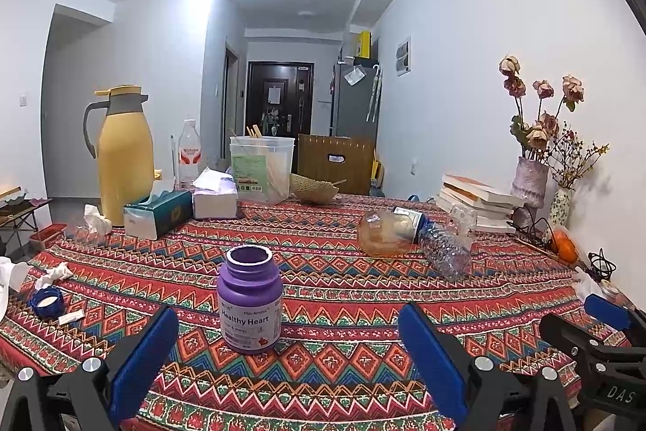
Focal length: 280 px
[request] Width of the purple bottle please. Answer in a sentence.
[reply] The width of the purple bottle is 57 millimeters.
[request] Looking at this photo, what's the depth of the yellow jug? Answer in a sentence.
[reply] In this image, the depth of the yellow jug is roughly 474 millimeters.
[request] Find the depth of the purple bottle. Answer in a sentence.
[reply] Measured from the camera, the purple bottle is 227 millimeters away.
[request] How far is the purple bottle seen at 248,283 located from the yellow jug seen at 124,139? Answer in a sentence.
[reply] The Euclidean distance from the purple bottle seen at 248,283 to the yellow jug seen at 124,139 measures 453 millimeters.
